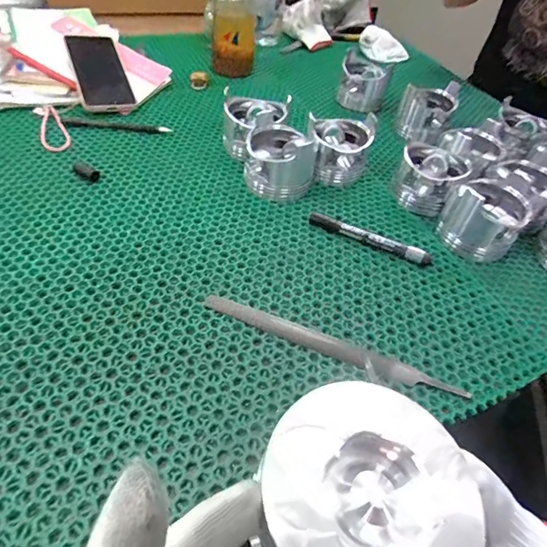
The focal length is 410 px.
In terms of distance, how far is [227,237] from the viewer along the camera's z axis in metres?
0.46

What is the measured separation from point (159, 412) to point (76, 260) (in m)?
0.19

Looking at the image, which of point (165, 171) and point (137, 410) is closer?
point (137, 410)

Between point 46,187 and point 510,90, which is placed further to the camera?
point 510,90

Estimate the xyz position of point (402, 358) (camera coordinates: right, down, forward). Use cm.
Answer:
(11.7, 7.7, 37.5)

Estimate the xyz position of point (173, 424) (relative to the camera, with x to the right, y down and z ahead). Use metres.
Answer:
(-0.077, 0.116, 0.317)

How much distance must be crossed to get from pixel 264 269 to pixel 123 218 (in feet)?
0.57

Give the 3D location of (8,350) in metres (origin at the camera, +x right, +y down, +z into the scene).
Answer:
(-0.220, 0.064, 0.341)

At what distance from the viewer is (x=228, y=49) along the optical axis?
71.5 centimetres

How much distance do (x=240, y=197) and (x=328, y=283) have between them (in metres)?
0.17

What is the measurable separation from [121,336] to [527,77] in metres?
1.02

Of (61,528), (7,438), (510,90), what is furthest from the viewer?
(510,90)

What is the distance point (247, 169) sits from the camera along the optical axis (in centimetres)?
51.9

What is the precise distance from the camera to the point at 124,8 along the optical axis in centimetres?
86.9

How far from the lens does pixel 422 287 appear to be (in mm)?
435

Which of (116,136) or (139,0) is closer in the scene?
(116,136)

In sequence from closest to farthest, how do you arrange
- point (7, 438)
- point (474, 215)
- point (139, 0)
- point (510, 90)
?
point (7, 438), point (474, 215), point (139, 0), point (510, 90)

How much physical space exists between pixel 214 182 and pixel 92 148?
0.573 ft

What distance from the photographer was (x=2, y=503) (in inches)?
10.65

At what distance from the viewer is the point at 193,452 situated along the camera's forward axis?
0.30 meters

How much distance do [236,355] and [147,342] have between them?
78mm

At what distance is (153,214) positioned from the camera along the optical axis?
47.6cm

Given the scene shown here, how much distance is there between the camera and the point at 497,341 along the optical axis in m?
0.40
